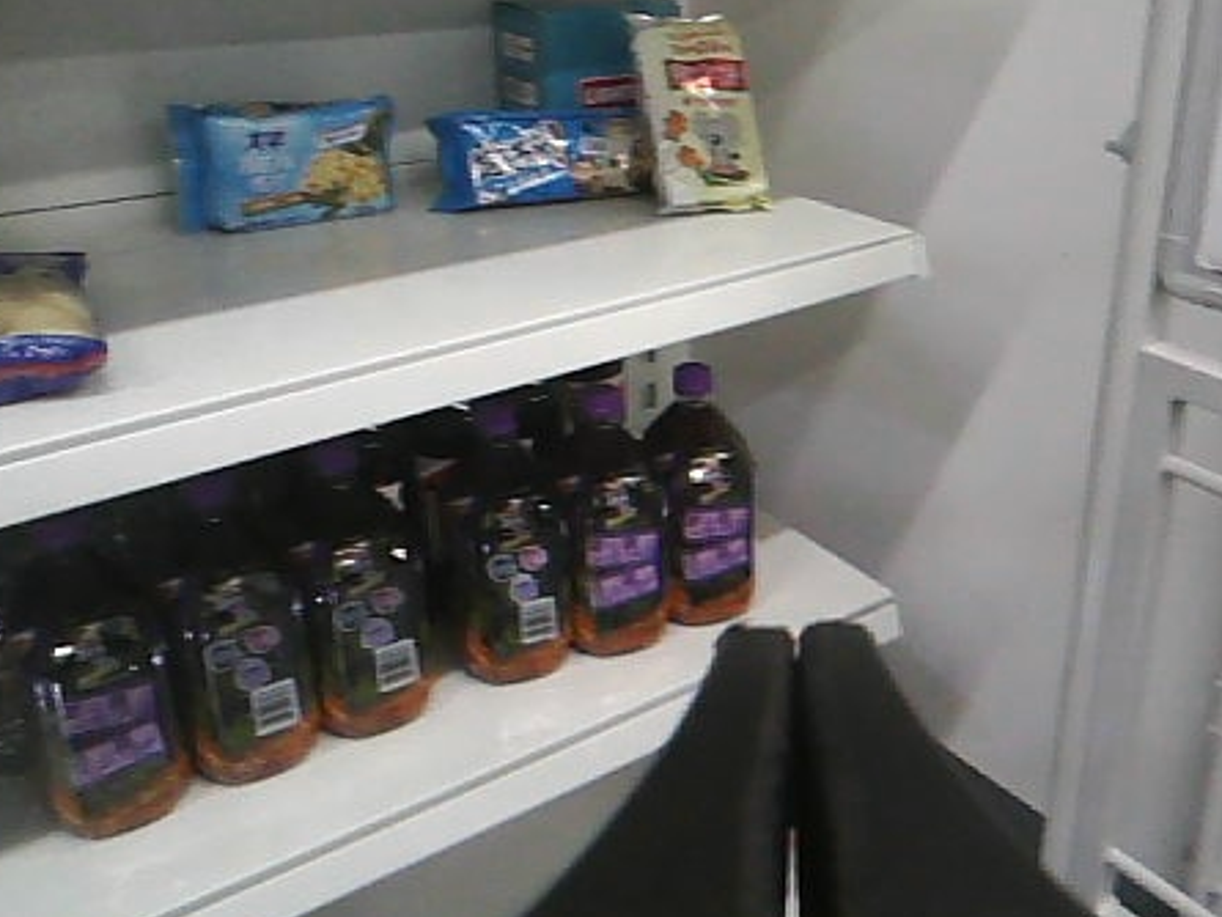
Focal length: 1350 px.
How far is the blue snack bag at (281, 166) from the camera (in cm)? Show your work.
Actual size ≈ 8.6 cm
Endpoints: (279, 106), (284, 224)
Apparent size = √((284 - 279)² + (224 - 106)²) = 118 px
Distance = focal length · actual size / apparent size = 1350 · 8.6 / 118 = 98.4 cm
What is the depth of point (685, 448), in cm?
100.6
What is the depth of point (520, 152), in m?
1.04
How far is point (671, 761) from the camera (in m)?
0.09
